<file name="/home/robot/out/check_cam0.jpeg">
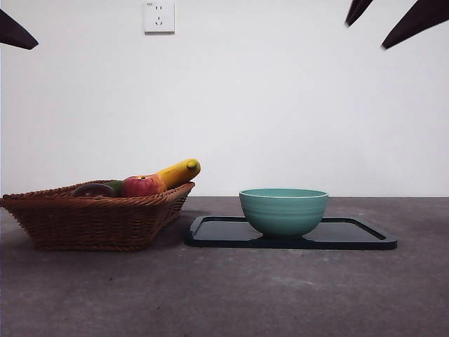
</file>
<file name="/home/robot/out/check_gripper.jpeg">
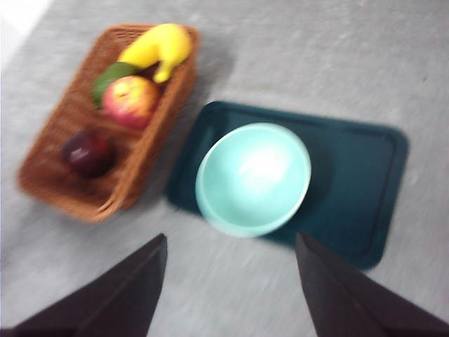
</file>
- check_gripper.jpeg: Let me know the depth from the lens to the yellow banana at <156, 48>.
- 44.1 cm
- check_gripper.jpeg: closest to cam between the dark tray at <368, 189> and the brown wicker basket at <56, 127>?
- the dark tray
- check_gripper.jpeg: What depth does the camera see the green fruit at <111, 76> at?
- 45.5 cm
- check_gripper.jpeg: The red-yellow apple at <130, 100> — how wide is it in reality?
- 7.0 cm
